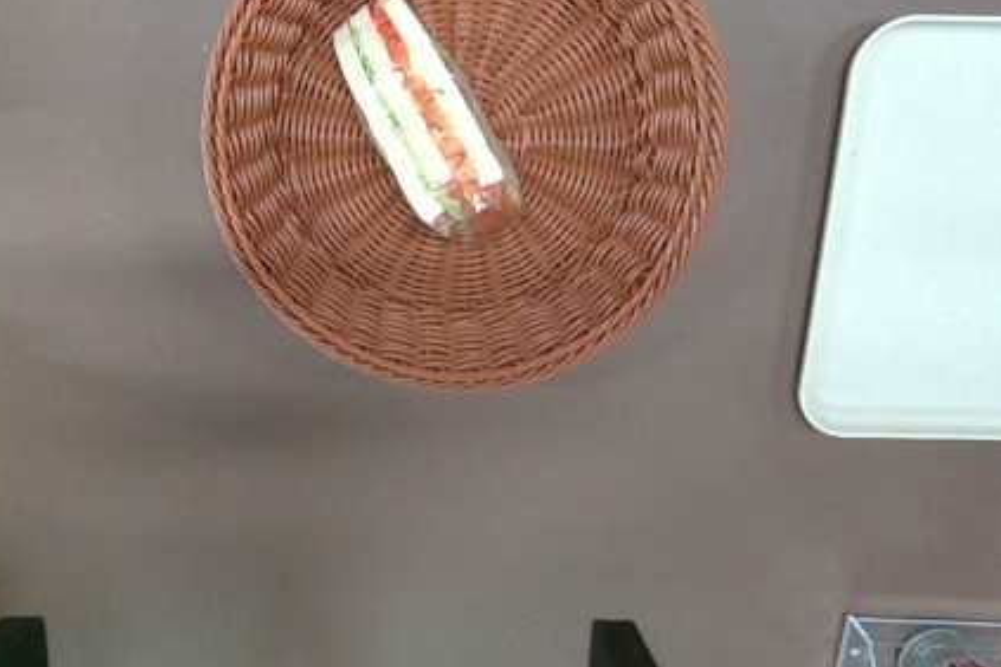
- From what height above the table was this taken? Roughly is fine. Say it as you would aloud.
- Fifty-eight centimetres.
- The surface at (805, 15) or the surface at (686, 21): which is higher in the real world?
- The surface at (686, 21).
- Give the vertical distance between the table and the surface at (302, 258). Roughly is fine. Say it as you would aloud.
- Three centimetres.
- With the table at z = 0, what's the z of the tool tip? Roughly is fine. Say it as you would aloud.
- Forty-four centimetres.
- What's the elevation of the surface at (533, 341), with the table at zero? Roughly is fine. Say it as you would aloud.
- Four centimetres.
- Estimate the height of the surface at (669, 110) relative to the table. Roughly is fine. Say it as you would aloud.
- Three centimetres.
